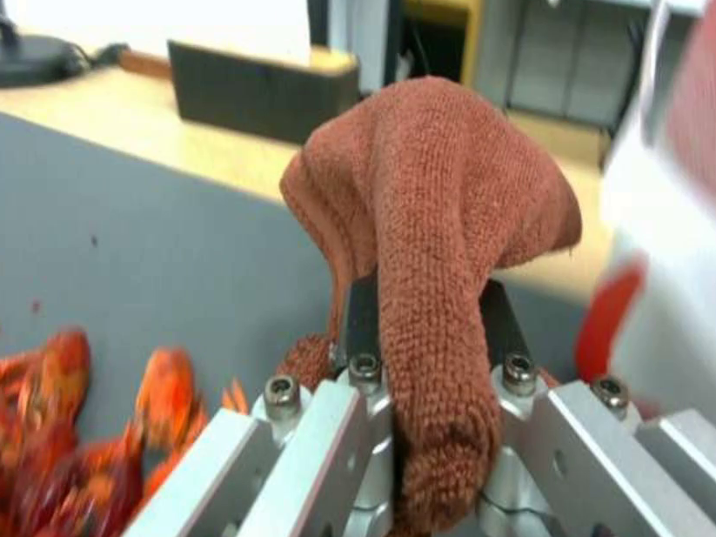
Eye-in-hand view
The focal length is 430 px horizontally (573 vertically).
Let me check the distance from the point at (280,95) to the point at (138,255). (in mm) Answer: 239
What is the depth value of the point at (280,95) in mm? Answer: 531
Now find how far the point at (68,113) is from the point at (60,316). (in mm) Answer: 352
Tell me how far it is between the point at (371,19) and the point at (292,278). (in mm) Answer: 799
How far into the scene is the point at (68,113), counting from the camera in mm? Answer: 572
